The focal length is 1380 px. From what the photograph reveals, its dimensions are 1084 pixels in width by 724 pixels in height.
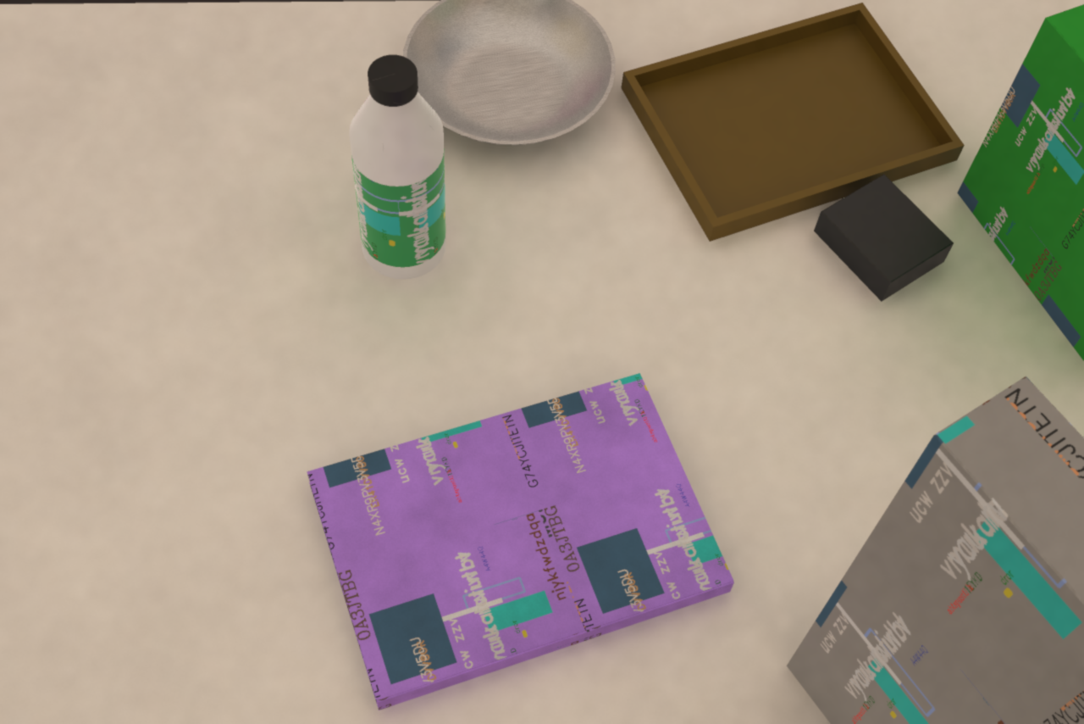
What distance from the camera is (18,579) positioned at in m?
0.845

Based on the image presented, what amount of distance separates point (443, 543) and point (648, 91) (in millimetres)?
409

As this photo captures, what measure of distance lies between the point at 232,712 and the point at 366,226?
327mm

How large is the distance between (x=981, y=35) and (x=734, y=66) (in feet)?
0.688

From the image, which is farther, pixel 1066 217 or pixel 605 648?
pixel 1066 217

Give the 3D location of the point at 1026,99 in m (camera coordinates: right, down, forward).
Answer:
(0.323, -0.174, 0.918)

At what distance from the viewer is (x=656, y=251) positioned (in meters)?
0.992

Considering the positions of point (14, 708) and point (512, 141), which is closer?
point (14, 708)

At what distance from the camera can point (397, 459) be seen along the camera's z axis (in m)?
0.880

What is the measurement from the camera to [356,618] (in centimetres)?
82.6

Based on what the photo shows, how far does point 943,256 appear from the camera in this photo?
0.987 metres

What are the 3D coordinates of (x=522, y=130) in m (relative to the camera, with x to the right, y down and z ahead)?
(-0.014, -0.174, 1.035)

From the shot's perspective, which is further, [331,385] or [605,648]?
[331,385]

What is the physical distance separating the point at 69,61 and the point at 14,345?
0.253 meters

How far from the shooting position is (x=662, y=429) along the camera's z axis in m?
0.900

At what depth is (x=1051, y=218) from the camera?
0.938 metres

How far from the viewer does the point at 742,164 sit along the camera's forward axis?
1.032m
